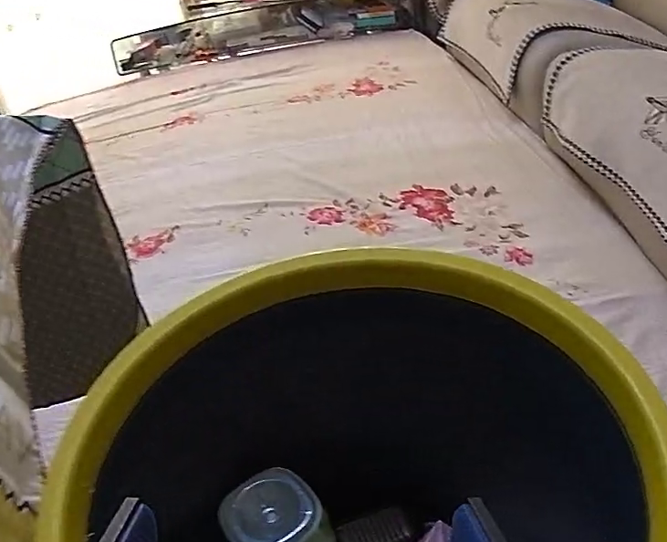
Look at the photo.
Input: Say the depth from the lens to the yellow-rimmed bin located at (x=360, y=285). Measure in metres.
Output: 0.257 m
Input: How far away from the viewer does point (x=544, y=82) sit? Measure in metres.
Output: 1.239 m
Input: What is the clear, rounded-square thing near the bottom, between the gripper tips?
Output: A clear plastic bottle or jar
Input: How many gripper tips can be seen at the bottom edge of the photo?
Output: There are two gripper tips.
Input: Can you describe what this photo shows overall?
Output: A round container with a dark inside is in the foreground, holding a few items near the bottom of the view. Behind it is a long, pale surface covered with flower-printed cloth, with cushioned pieces along the right side. Assorted items are gathered at the far end, near a bright area.
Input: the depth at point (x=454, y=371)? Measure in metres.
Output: 0.261 m
